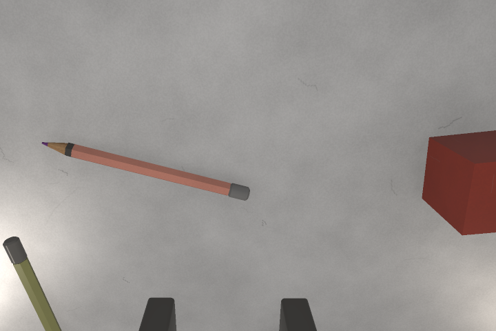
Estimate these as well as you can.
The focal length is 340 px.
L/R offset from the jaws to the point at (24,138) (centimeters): left: 10.0
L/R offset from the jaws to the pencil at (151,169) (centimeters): left: 3.7
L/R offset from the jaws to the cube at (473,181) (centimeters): right: 9.8
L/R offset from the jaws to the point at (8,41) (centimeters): left: 9.7
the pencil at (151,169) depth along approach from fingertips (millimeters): 58
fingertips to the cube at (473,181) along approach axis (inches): 1.2
